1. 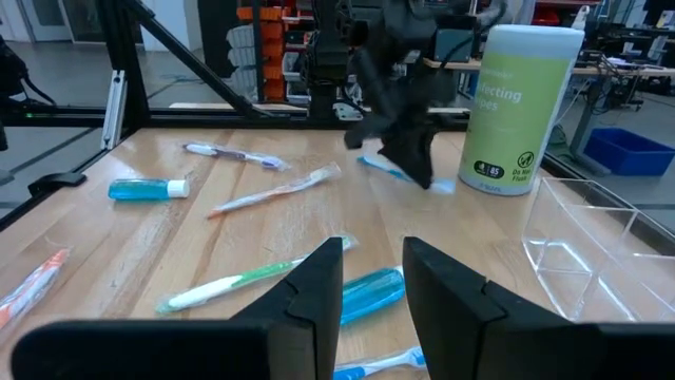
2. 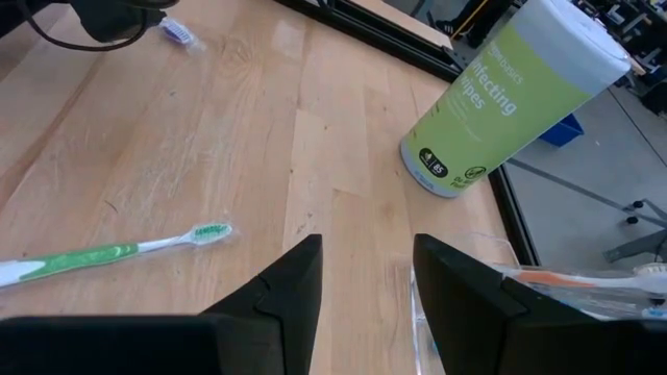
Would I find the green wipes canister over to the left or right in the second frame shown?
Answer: right
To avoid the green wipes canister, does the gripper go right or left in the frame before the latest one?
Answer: left
